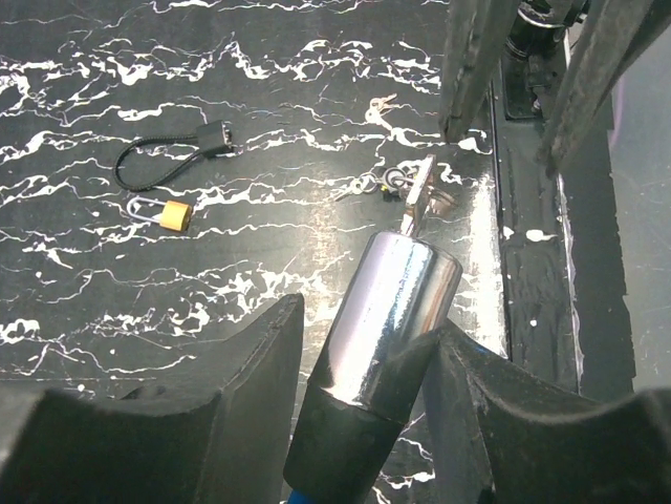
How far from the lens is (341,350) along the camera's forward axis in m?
0.100

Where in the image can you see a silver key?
(418, 191)

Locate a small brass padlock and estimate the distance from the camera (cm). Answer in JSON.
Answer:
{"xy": [176, 215], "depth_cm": 50.2}

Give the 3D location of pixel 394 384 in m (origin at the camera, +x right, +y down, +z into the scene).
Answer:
(0.013, 0.028, 0.096)

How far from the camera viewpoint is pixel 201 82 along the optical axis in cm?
54.2

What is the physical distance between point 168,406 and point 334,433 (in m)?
0.040

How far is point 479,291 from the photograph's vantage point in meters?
0.457

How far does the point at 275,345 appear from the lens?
0.108 metres

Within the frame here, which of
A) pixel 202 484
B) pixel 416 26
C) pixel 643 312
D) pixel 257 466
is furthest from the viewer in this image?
pixel 416 26

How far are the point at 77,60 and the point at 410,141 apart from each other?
1.368 feet

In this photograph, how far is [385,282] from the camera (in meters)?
0.100

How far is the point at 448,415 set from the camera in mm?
98

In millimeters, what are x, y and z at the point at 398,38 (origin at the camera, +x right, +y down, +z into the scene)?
(74, -247, 521)

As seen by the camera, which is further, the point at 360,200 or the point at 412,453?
the point at 360,200

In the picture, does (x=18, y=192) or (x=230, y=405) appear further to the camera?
(x=18, y=192)

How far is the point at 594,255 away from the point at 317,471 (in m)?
0.448

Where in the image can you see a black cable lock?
[204, 140]

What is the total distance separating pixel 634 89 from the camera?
0.475 meters

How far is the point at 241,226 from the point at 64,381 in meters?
0.248

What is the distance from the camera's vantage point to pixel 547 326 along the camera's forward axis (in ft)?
1.452
